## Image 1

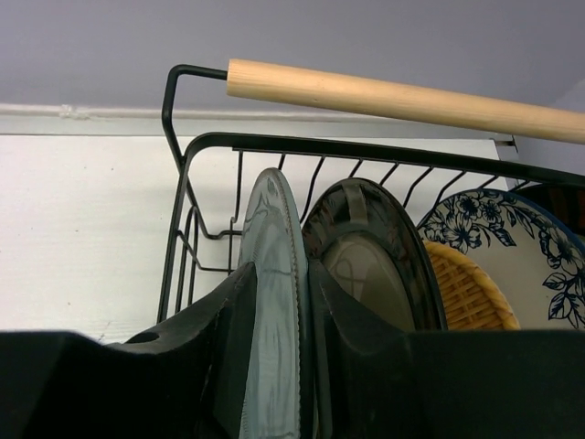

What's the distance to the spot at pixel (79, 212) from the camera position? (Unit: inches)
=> 13.4
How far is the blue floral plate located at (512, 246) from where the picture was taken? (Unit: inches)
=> 9.5
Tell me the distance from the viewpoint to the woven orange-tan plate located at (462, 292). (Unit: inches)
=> 9.8
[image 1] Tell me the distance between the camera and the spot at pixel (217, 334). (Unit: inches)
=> 3.1
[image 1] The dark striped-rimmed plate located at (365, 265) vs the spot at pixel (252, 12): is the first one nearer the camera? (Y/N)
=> Y
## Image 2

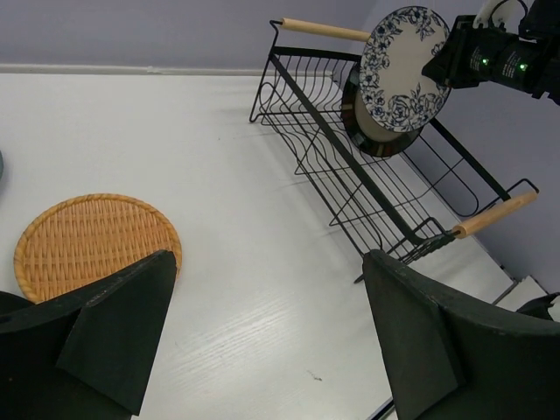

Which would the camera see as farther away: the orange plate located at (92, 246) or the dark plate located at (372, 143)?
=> dark plate
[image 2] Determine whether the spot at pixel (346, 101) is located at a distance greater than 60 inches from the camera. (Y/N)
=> N
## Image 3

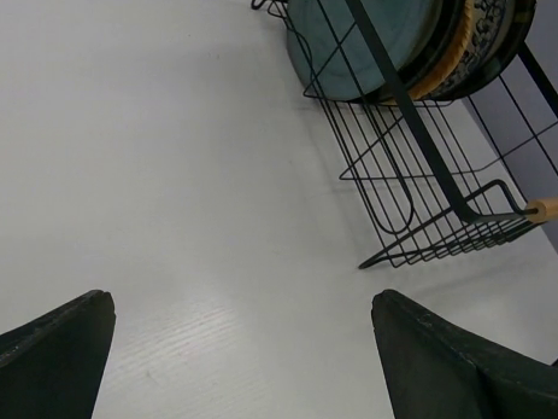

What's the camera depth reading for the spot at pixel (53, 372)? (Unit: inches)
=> 4.0
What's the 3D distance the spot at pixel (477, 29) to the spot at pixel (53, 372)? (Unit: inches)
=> 24.5
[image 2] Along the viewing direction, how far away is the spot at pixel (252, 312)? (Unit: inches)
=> 17.6
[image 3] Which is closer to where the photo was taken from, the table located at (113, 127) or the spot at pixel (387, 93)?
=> table located at (113, 127)
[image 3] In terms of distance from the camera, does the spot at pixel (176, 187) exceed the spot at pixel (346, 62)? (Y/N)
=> N
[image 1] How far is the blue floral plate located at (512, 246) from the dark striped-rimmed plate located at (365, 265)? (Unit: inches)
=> 4.1
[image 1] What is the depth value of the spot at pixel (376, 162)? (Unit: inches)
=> 16.8
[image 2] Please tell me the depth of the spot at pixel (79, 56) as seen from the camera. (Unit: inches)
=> 24.0
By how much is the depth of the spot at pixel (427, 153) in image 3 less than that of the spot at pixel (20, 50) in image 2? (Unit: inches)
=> 5.4
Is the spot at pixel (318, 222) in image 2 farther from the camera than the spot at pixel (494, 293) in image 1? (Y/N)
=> Y
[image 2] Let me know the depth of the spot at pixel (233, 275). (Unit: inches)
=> 18.5
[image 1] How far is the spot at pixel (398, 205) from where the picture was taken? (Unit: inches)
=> 7.0
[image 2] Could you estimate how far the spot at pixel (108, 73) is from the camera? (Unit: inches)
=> 25.1
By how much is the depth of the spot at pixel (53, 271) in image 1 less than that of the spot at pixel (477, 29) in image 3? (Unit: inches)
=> 10.7
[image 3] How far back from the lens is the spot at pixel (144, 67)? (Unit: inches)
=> 18.9
